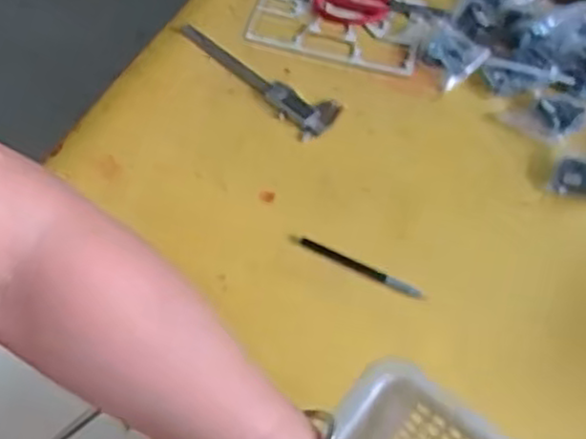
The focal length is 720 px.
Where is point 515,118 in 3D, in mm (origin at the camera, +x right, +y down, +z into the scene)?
(254, -118, 846)

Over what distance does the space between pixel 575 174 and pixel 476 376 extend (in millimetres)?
260

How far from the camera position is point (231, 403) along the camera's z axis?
1.165ft

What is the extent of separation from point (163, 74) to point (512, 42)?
0.426 meters

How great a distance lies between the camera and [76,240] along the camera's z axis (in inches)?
12.61

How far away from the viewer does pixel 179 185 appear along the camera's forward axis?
29.61 inches

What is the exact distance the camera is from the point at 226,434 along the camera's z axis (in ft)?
1.169

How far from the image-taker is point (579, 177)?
2.610 ft

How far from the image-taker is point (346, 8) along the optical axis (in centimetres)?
93.2

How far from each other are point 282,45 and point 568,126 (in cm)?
34.3

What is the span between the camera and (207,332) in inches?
13.92

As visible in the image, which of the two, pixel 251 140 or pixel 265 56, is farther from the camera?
pixel 265 56

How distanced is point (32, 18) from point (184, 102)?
160.0 cm

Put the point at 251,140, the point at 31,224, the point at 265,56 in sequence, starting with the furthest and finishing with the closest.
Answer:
the point at 265,56 > the point at 251,140 > the point at 31,224

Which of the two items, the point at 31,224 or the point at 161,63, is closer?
the point at 31,224

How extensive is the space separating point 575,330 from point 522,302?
50mm

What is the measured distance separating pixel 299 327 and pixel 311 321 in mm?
14

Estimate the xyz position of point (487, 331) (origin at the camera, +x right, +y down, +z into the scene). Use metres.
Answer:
(0.180, 0.103, 0.706)

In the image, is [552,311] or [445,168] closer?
[552,311]

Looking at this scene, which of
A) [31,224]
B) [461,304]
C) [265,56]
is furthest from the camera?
[265,56]

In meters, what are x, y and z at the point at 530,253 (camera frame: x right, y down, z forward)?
(0.234, 0.031, 0.750)

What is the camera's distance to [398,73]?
0.874 meters

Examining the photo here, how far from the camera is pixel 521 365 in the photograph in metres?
0.689
